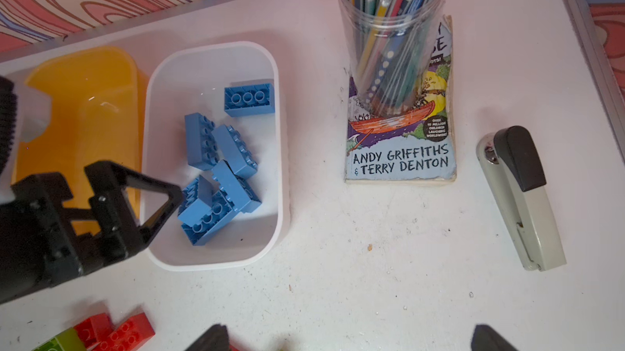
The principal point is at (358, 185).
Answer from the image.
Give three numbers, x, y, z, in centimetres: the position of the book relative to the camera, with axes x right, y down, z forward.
[6.6, -4.6, 31.6]
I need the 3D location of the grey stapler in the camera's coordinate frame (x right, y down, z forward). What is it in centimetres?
[16.7, -3.8, 27.6]
